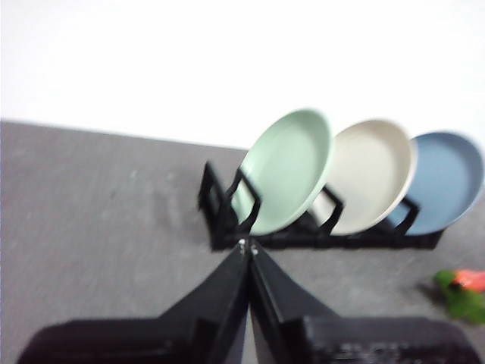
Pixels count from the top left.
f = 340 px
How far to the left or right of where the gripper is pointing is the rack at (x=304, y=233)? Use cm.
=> 8.6cm right
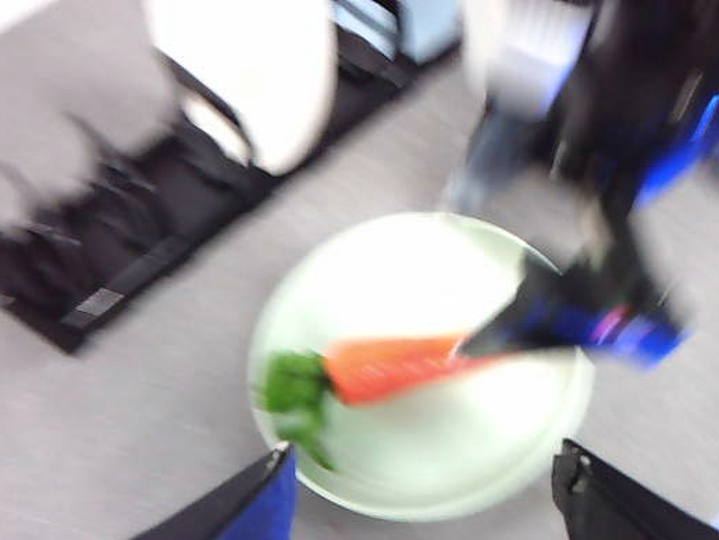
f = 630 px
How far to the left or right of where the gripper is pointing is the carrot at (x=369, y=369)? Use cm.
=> 3.4cm left
